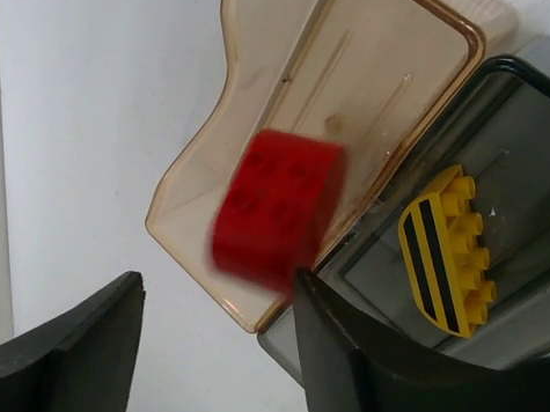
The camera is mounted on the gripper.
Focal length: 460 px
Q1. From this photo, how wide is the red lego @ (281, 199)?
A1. About 39 millimeters

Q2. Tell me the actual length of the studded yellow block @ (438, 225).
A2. About 63 millimeters

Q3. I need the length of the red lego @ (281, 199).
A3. About 57 millimeters

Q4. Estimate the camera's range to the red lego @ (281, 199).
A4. About 159 millimeters

